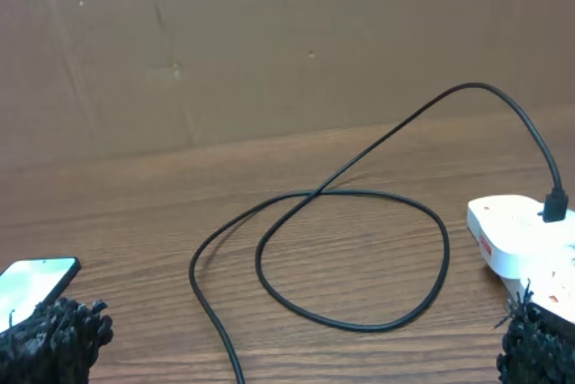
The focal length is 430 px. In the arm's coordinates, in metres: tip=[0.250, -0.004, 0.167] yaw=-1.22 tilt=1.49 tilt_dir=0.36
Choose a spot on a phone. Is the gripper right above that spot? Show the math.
Phone: pixel (34, 281)
Where the gripper would land: below the image
Offset right in the image ≈ -0.283 m
Offset up in the image ≈ 0.227 m
Image right, in the arm's axes = (cos(yaw), sin(yaw)) = (cos(-1.22), sin(-1.22)) = (0.344, -0.939)
Image up, in the arm's axes = (-sin(yaw), cos(yaw)) = (0.939, 0.344)
Move = offset right * image right + offset up * image up = -0.283 * (0.344, -0.939) + 0.227 * (0.939, 0.344) = (0.116, 0.344) m
Target = tip + move = (0.250, -0.004) + (0.116, 0.344) = (0.366, 0.340) m
Distance to move = sqrt(0.116^2 + 0.344^2) = 0.363 m
Lined up (within 0.02 m)? 0.363 >= 0.02, so no
